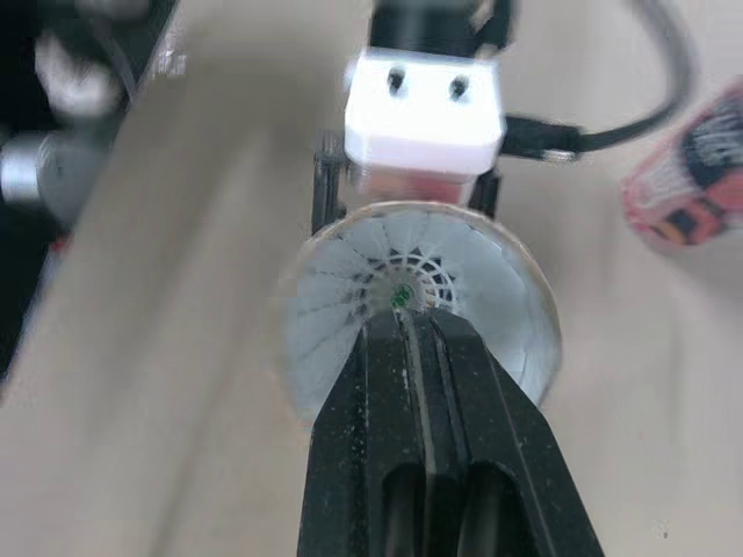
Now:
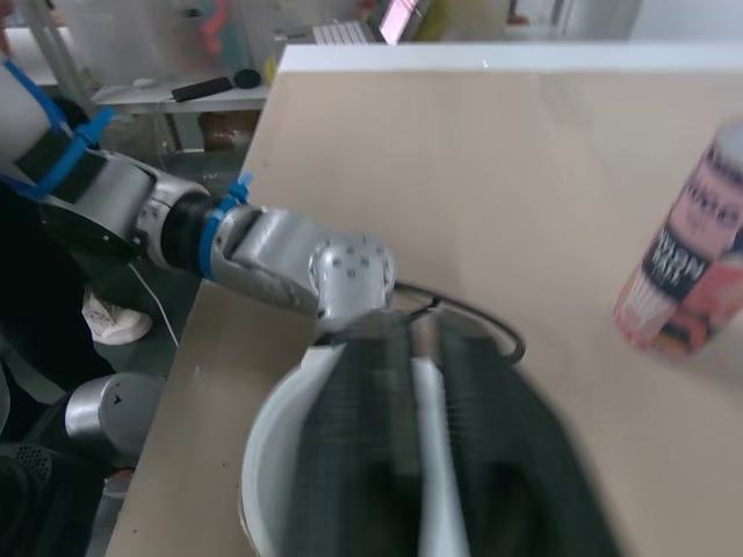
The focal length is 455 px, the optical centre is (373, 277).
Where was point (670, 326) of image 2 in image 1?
[683, 212]
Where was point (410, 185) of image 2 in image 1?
out of view
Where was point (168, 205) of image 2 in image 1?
out of view
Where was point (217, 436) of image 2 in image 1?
[155, 235]
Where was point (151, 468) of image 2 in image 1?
[78, 255]
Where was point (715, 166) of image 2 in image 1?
out of view
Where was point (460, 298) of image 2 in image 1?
hidden
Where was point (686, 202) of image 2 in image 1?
out of view
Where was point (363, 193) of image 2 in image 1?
out of view
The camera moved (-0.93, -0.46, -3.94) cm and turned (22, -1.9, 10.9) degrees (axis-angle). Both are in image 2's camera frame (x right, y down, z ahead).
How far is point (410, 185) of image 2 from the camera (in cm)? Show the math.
Same point in image 1: out of view, so can't triangulate
Estimated depth ≈ 45.8 cm
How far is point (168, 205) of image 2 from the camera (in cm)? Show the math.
Same point in image 1: out of view, so can't triangulate
Estimated depth ≈ 30.5 cm
